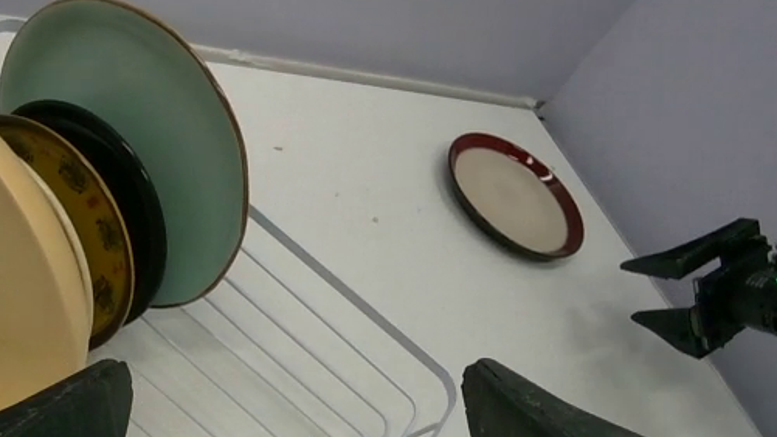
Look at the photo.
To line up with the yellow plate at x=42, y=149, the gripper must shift left.
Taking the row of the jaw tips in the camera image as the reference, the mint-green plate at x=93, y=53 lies above it.
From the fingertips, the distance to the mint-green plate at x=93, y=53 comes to 289 millimeters.
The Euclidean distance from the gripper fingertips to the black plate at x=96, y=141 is 256 millimeters.
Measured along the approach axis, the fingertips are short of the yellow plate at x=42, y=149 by 189 millimeters.
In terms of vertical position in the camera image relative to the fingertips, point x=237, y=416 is further down.
